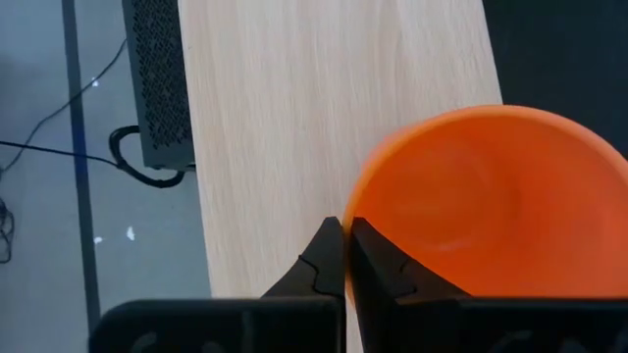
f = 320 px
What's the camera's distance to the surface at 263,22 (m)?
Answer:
0.216 meters
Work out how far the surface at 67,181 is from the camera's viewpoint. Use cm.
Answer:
135.2 centimeters
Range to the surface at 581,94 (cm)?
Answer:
25.5 centimeters
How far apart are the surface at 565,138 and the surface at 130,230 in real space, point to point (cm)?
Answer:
144.8 centimeters
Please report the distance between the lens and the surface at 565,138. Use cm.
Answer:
9.8 centimeters
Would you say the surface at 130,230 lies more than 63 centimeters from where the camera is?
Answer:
Yes
